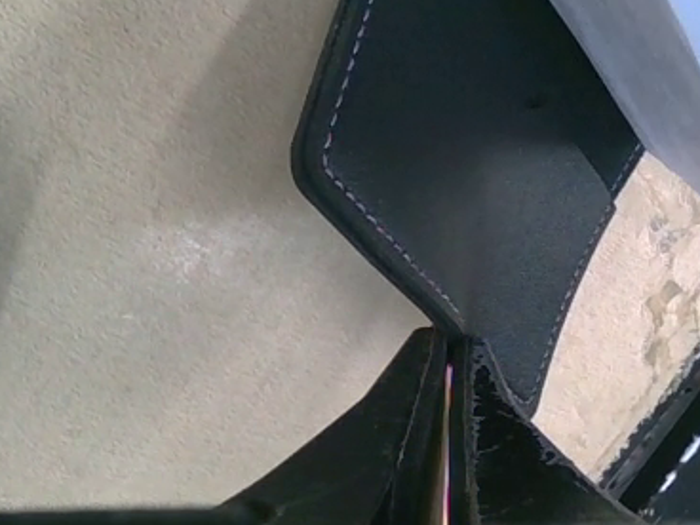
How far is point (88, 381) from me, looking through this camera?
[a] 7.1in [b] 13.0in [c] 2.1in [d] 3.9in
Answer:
a
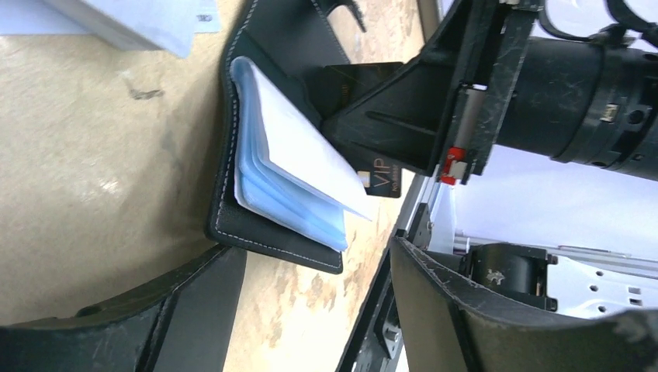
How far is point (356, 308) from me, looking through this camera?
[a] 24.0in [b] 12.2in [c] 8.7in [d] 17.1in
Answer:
b
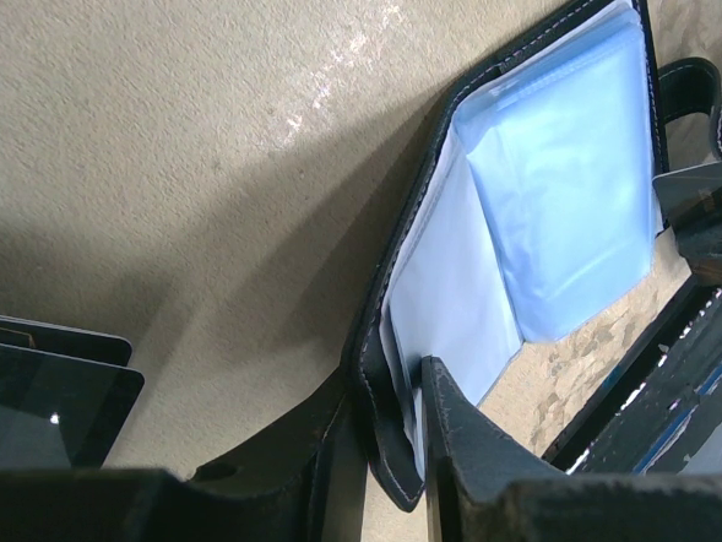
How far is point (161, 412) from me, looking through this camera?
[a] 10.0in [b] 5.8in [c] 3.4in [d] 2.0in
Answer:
b
